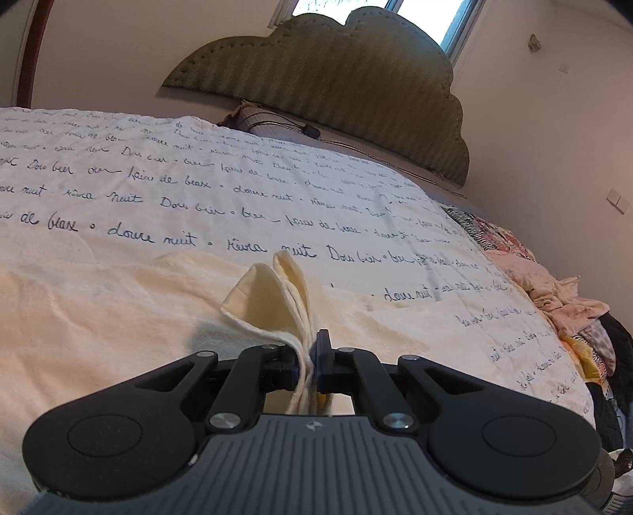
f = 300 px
The range offset of the spot at (173, 255) beyond the spot at (359, 424) is 0.157 metres.
The spot at (173, 114) and the spot at (383, 25) are 1.164 metres apart.
Seen from the camera, the spot at (454, 110) lies at a depth of 1.652 metres.
From where the picture was taken, the spot at (383, 25) is about 1.134 metres away.
The distance from the camera to the spot at (157, 109) is 1.100 metres.
In this image, the depth of the spot at (285, 84) is roughly 1.223 metres.
From the lens, the spot at (173, 114) is about 1.148 metres away.
